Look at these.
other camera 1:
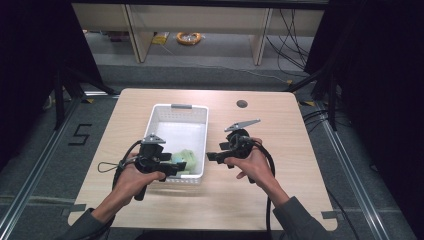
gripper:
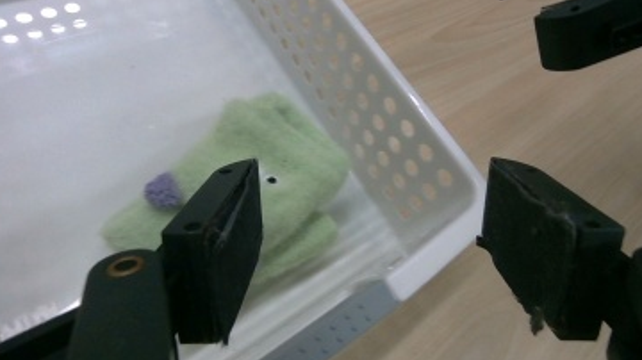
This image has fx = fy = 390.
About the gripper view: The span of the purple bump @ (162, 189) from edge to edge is 0.013 m.
